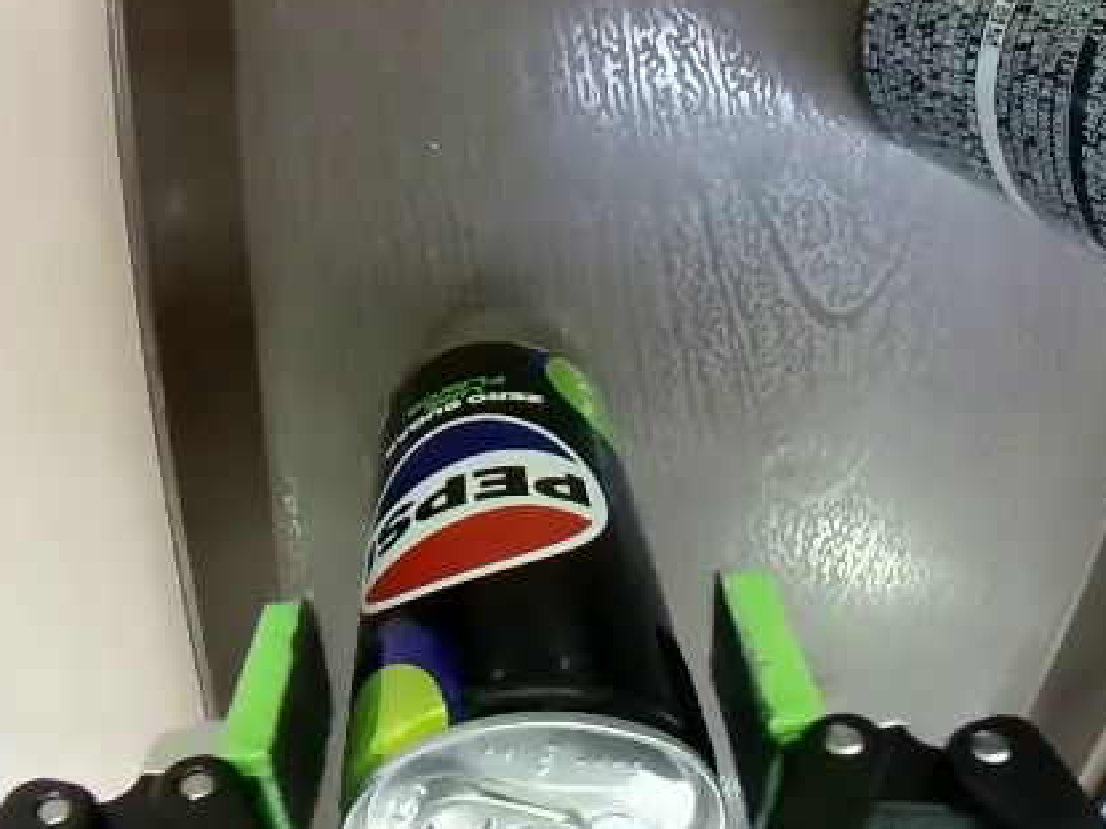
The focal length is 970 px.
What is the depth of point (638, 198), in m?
0.200
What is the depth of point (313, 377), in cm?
21.6
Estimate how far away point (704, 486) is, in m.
0.231
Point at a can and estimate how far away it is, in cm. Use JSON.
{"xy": [534, 795], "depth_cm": 10.5}
